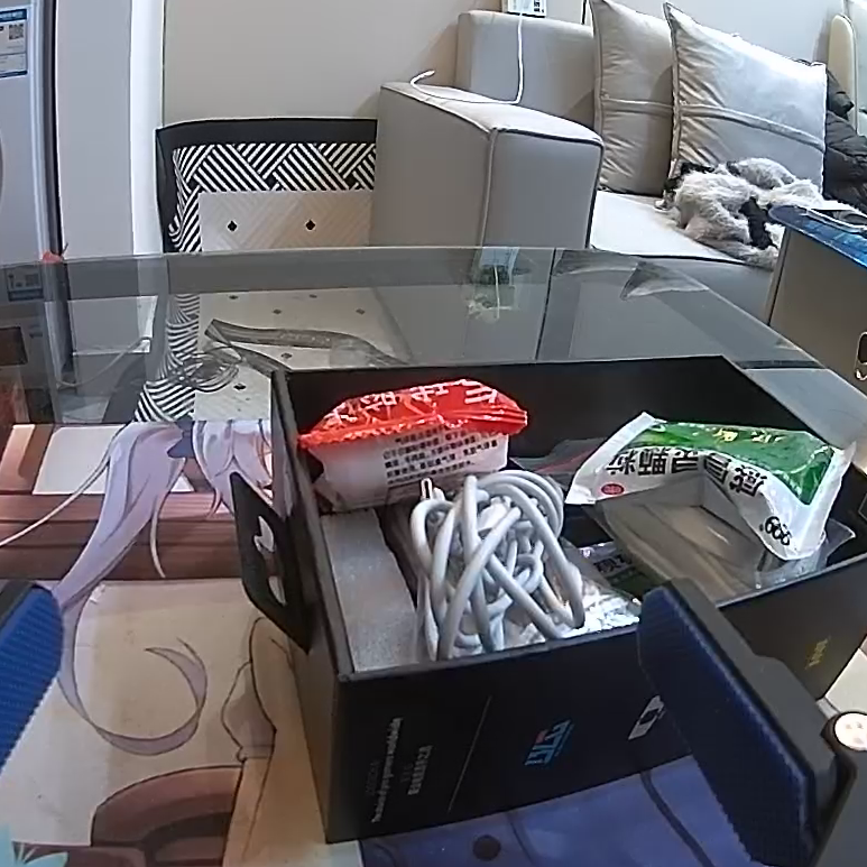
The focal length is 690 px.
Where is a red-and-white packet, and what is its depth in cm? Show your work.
Position in the image: (371, 445)
Endpoints: (319, 460), (526, 417)
Size in pixels = sqrt((526 - 319)^2 + (460 - 417)^2) = 211 px
Physical size ≈ 5.8 cm
Depth = focal length * physical size / size in pixels = 690 * 5.8 / 211 = 19.0 cm
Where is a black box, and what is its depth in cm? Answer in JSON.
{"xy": [427, 745], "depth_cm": 13.0}
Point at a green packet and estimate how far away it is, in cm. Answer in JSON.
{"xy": [777, 481], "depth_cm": 16.4}
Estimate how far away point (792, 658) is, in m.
0.16
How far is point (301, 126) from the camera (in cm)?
157.7
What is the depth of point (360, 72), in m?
1.55
